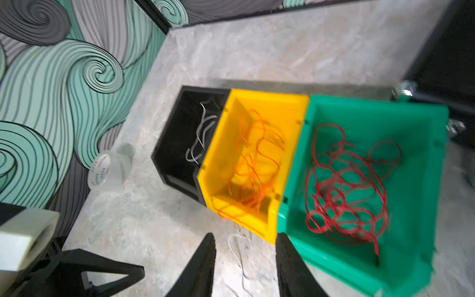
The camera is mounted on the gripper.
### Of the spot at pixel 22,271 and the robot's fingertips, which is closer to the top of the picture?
The robot's fingertips are nearer the top of the picture than the spot at pixel 22,271.

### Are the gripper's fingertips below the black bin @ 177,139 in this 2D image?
Yes.

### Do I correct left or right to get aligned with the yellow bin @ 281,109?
Right, I think.

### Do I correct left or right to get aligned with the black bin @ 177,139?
Left, I think.

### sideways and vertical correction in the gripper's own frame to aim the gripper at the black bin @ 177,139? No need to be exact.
The in-plane displacement from the gripper axis to the black bin @ 177,139 amounts to 13 cm left and 5 cm down.

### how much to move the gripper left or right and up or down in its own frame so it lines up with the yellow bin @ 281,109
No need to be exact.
It's 6 cm right and 2 cm up in the gripper's frame.

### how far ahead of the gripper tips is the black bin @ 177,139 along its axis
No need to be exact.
Around 24 cm forward.

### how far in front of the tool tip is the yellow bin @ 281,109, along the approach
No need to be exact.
The yellow bin @ 281,109: 18 cm.

